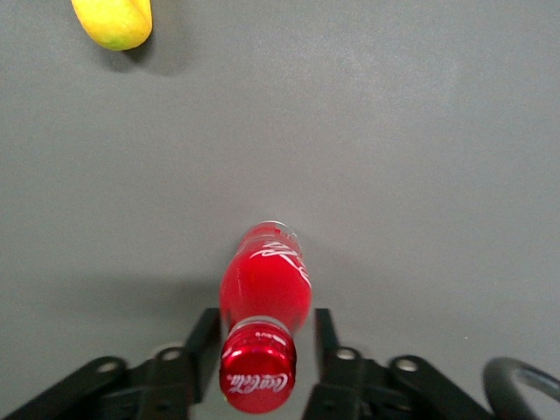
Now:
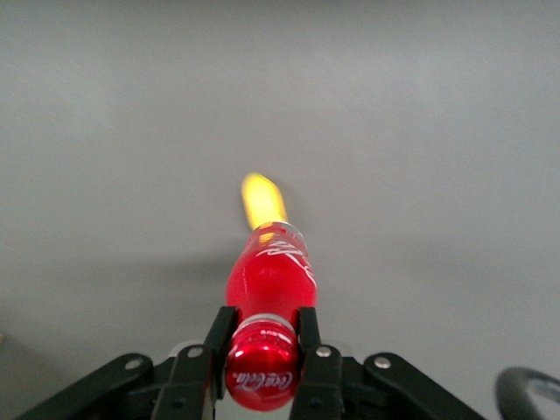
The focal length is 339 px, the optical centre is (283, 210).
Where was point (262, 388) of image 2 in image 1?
moved
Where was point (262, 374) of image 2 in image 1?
moved
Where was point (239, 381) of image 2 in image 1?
moved
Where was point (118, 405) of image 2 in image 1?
on the gripper
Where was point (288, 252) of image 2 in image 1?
moved
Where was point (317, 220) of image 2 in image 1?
[212, 39]
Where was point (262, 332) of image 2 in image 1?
moved
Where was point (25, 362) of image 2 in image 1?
out of view
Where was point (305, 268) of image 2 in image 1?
moved
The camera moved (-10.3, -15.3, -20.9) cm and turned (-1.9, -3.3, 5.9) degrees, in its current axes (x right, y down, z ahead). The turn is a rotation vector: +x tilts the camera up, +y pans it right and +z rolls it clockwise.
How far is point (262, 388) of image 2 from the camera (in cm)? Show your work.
Match in image 1: it moved, so can't triangulate
Depth ≈ 10.8 cm
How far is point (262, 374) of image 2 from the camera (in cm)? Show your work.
Match in image 1: it moved, so can't triangulate
Depth ≈ 10.7 cm
